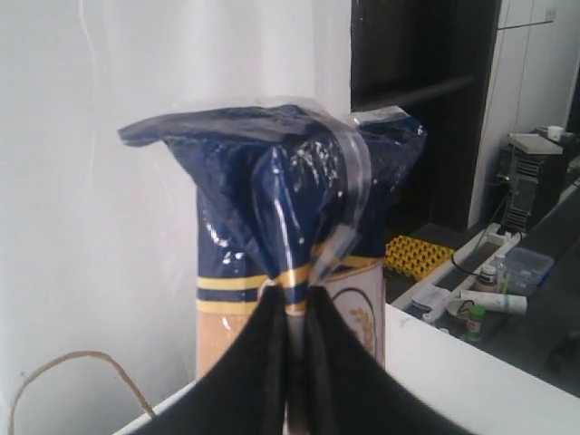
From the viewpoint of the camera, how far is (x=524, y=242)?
8.581 feet

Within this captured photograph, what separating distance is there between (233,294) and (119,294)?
574mm

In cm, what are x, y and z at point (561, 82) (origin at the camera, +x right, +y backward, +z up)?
(184.0, -304.1, 77.9)

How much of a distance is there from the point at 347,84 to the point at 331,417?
85.1cm

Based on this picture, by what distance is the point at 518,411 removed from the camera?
1.994 feet

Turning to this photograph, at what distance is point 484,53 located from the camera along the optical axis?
224.8 cm

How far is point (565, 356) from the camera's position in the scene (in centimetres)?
180.0

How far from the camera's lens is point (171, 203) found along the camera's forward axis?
664 millimetres

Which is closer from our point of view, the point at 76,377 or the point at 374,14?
the point at 76,377

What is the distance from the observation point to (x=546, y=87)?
2.875 metres

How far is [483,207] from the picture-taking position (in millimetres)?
2764

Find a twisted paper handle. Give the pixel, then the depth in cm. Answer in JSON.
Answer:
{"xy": [85, 353], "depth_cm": 61.9}

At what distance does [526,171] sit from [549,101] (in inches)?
29.63

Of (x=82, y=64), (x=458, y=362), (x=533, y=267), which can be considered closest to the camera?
(x=82, y=64)

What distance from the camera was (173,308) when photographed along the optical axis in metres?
0.717

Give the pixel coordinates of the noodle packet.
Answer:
(272, 181)

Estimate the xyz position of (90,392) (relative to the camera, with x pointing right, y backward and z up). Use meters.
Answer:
(-0.286, -0.649, -0.280)

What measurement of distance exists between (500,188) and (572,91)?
1.155 meters

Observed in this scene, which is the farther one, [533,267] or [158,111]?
[533,267]
